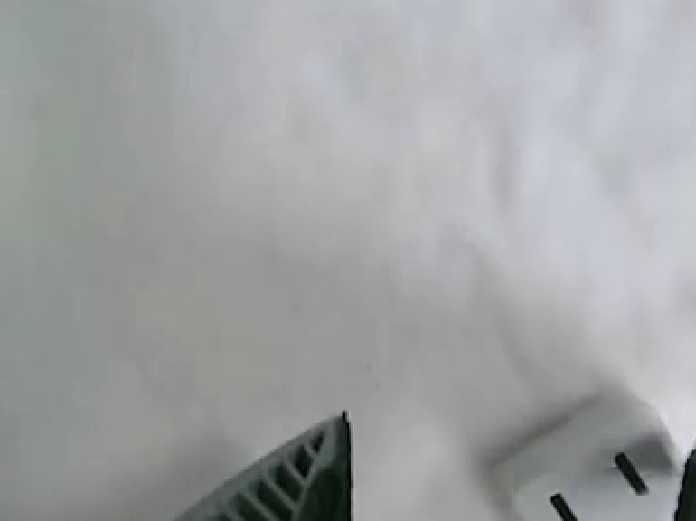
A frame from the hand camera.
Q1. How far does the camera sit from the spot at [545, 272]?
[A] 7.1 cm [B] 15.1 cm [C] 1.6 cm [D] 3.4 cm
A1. B

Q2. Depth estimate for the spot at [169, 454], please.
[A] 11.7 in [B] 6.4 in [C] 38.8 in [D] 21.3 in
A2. B

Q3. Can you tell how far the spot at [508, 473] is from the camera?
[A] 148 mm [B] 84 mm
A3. A

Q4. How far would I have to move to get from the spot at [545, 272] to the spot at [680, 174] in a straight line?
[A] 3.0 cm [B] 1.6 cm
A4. A

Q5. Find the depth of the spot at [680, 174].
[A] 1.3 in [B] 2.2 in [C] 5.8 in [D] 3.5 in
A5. C

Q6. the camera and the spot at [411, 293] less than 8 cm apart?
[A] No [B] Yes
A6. A

